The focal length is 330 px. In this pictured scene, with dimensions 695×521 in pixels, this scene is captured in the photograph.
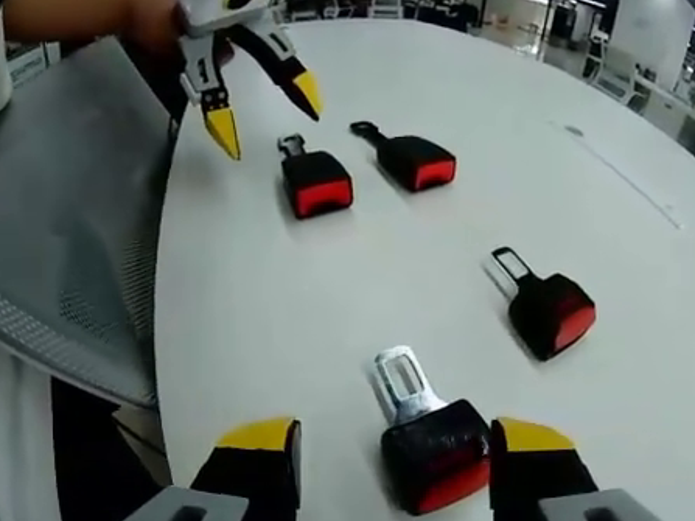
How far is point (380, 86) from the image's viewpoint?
524mm

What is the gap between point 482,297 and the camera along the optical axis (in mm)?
217

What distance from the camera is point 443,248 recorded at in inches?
9.92

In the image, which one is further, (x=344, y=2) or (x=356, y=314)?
(x=344, y=2)

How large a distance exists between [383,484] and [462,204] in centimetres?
24.7

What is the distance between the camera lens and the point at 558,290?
17.9 centimetres

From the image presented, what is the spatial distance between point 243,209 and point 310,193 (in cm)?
7.2

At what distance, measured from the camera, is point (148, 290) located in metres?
0.232

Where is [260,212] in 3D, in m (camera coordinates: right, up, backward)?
(-0.077, 0.043, -0.283)

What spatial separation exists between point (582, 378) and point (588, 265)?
124 millimetres

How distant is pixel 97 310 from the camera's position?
17.6cm

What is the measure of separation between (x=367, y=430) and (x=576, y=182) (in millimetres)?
397

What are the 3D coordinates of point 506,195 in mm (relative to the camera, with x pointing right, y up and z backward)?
(163, 71, -311)

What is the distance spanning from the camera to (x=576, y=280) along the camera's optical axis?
229 millimetres

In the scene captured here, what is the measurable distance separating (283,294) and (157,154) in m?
0.307

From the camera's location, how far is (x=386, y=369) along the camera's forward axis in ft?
0.582

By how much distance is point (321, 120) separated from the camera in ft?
1.387

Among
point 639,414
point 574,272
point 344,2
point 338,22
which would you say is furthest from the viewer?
point 344,2

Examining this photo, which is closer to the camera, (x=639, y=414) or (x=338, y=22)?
(x=639, y=414)

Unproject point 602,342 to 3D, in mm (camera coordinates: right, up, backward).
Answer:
(187, -58, -185)

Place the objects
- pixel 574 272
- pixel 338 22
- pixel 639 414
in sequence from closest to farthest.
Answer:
pixel 639 414 < pixel 574 272 < pixel 338 22

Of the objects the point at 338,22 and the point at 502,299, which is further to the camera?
the point at 338,22

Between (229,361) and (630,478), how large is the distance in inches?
10.45
